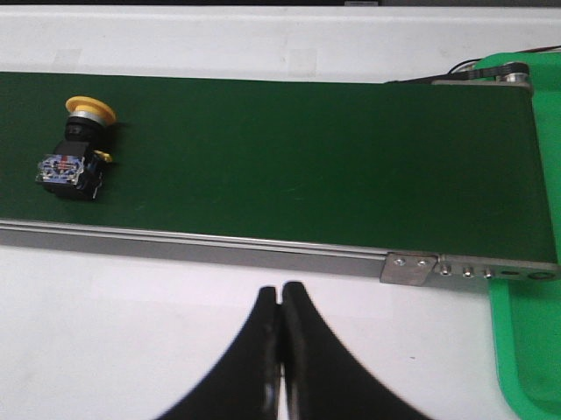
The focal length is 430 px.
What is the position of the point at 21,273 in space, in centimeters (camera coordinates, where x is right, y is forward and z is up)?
(-23.5, 38.8, -6.5)

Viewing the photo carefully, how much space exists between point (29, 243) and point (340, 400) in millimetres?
412

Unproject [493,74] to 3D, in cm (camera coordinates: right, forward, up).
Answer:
(17.3, 35.6, 10.4)

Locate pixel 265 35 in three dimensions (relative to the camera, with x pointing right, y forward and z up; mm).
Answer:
(-21, 483, 186)

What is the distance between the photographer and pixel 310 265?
1.201 feet

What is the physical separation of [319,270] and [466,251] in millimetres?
122

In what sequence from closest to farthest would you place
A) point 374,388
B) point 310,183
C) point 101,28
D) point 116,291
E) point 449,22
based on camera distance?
point 374,388
point 310,183
point 116,291
point 449,22
point 101,28

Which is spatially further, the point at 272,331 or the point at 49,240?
the point at 49,240

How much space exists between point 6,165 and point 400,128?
32.0 cm

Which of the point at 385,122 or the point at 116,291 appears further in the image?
the point at 116,291

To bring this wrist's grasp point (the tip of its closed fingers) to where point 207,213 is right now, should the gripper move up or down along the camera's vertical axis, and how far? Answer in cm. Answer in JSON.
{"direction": "up", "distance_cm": 2.2}

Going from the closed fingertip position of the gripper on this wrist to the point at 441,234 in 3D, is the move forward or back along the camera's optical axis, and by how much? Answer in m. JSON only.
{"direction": "forward", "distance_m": 0.179}

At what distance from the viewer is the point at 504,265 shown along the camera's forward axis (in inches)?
11.15

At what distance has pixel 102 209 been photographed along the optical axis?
1.083 ft

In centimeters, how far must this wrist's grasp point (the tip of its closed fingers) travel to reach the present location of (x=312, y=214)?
19.7

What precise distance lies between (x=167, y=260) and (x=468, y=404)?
0.263 m

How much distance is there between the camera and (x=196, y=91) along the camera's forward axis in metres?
0.372

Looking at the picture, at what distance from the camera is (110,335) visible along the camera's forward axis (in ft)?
1.165

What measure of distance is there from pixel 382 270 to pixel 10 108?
348 mm

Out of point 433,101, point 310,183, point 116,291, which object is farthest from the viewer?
point 116,291

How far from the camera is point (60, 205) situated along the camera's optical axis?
335mm

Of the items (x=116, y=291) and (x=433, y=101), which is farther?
(x=116, y=291)

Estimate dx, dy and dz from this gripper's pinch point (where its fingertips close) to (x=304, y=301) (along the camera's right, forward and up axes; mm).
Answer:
(4, -16, 8)

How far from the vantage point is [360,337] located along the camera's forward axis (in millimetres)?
337

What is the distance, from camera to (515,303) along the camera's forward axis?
0.334 metres

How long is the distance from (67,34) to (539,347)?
568 millimetres

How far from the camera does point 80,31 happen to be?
50.8 centimetres
